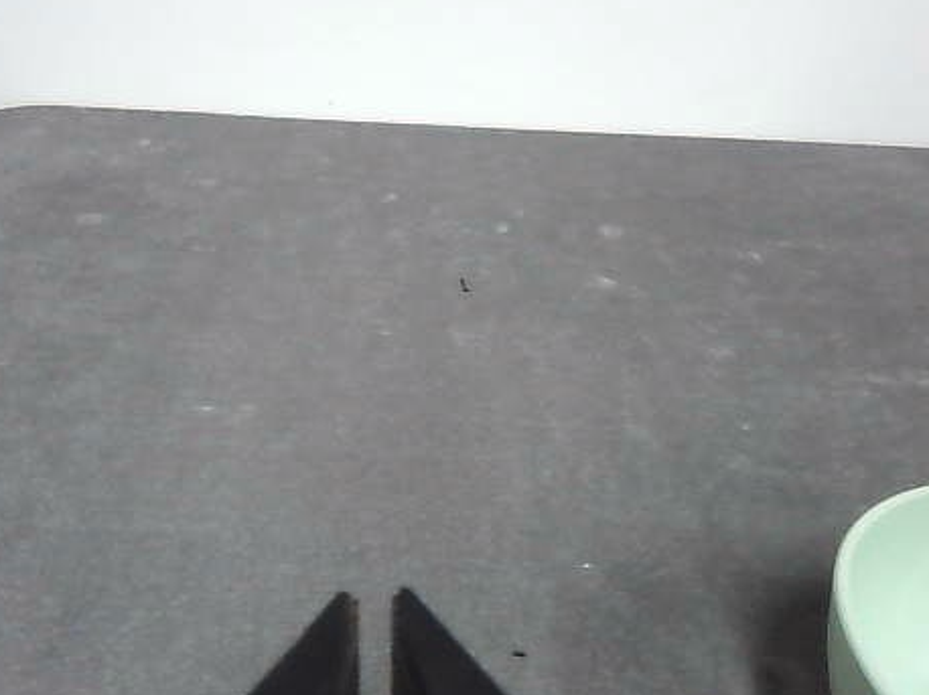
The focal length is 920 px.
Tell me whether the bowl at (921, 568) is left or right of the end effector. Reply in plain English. Right, that's it.
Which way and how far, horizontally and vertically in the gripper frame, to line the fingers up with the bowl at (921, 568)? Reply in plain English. Shift 14.9 cm right and 6.2 cm down.
